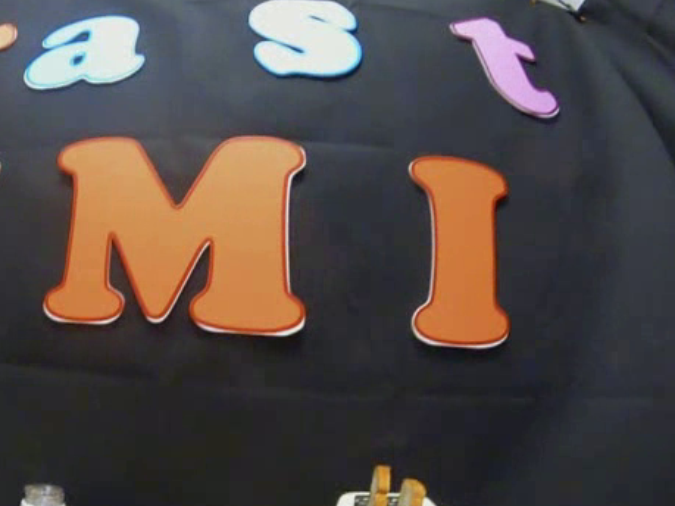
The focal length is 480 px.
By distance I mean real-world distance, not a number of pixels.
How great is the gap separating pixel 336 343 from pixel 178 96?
447 millimetres

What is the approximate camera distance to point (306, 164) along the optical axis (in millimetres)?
616

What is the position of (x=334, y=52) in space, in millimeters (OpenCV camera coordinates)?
(33, -353, 691)

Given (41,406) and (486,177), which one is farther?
(486,177)

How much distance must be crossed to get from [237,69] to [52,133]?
1.004ft

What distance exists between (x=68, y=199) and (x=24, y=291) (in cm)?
16.2

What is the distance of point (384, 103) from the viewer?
663 mm

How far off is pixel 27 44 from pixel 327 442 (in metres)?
0.908

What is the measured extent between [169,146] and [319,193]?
0.215m

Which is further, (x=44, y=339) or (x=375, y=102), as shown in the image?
(x=375, y=102)

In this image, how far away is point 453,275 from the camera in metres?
0.593

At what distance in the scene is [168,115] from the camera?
62.7cm

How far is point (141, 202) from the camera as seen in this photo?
573 mm

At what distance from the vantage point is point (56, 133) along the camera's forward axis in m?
0.609

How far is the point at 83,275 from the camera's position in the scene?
0.533 metres

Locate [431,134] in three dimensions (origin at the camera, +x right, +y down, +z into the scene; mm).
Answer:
(150, -189, 653)

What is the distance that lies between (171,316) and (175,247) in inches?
3.86

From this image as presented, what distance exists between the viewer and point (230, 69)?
664 mm

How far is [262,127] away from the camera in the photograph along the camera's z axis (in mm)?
629

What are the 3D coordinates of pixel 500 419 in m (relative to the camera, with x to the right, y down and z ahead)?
(0.234, 0.217, 0.560)
